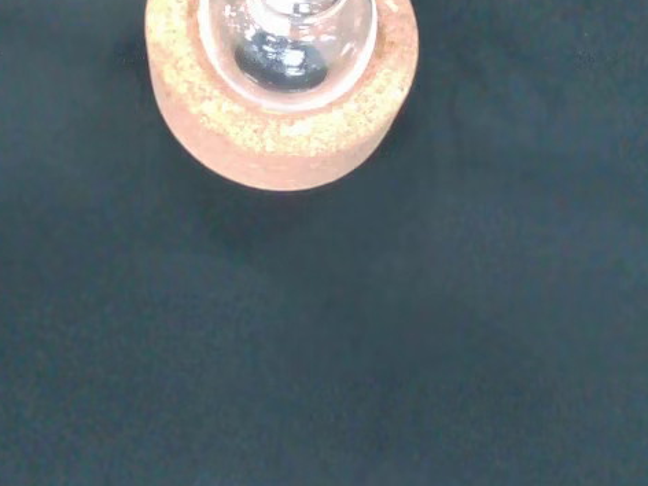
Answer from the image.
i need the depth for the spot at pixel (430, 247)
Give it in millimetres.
265 mm
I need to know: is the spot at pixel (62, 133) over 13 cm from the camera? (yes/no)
yes
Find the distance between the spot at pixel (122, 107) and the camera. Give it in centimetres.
26.2 cm
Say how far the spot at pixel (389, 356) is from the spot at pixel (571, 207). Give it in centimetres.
8.1 cm
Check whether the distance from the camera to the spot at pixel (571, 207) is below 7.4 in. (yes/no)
no
